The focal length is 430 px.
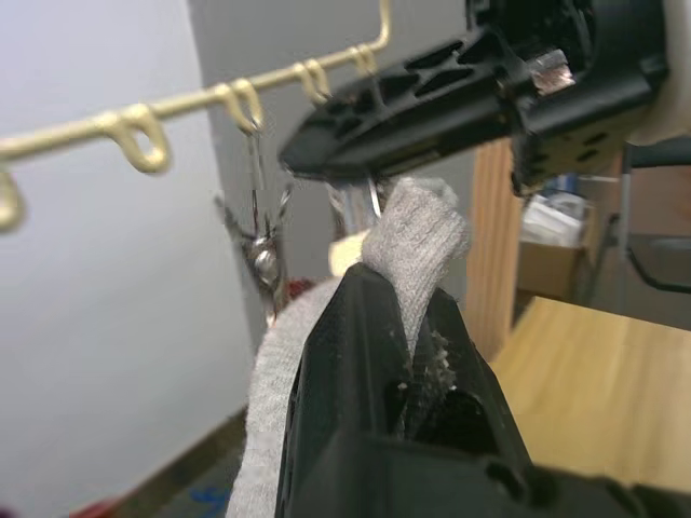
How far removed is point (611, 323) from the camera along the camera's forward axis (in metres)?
0.416

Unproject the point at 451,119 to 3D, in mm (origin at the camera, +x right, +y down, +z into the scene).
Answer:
(28, -36, 110)

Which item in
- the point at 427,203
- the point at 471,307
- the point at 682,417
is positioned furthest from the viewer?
the point at 471,307

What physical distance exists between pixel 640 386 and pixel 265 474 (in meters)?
0.371

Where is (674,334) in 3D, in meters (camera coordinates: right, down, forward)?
(0.301, 0.069, 0.381)

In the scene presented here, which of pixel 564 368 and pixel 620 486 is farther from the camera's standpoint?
pixel 564 368

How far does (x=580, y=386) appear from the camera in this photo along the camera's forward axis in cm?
36.1

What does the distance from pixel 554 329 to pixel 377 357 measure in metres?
0.432

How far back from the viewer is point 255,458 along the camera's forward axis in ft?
0.295

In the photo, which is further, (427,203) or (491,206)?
(491,206)

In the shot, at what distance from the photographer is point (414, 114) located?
11.1cm

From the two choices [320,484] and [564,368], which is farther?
[564,368]

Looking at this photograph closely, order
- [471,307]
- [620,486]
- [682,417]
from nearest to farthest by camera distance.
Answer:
[620,486] < [682,417] < [471,307]

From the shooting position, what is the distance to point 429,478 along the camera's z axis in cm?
4.6

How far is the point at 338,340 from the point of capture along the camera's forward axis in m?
0.066

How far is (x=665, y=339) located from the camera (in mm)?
379

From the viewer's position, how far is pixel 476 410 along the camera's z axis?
0.196 feet

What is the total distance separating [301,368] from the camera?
2.79 inches

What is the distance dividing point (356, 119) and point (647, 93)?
6.8 centimetres

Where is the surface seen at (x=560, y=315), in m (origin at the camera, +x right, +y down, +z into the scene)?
(0.231, 0.061, 0.448)

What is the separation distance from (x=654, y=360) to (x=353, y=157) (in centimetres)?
38.1
